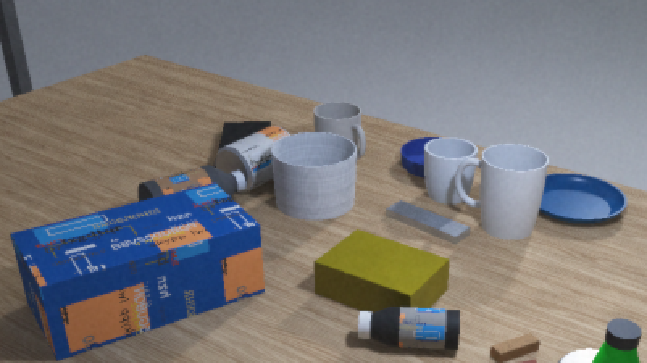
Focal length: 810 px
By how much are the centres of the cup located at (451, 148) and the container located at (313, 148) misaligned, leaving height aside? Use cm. 20.1
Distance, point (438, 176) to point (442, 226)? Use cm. 9.4
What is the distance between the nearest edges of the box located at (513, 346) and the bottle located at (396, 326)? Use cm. 3.6
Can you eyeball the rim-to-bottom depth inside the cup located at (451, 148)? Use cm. 7.5
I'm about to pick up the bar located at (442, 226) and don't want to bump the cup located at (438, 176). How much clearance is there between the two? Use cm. 4.5
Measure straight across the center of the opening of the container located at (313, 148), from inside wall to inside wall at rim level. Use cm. 11.8
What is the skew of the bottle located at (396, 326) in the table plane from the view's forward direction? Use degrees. 82
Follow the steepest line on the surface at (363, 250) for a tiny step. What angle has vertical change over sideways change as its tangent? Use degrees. 0
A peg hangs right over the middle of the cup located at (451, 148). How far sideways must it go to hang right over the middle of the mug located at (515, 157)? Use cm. 12.4
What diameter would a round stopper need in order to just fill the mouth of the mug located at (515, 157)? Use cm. 8.6
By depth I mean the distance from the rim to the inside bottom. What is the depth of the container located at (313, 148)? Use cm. 8.1
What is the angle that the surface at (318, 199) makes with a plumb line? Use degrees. 2
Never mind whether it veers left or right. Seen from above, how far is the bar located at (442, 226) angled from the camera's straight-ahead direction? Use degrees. 46
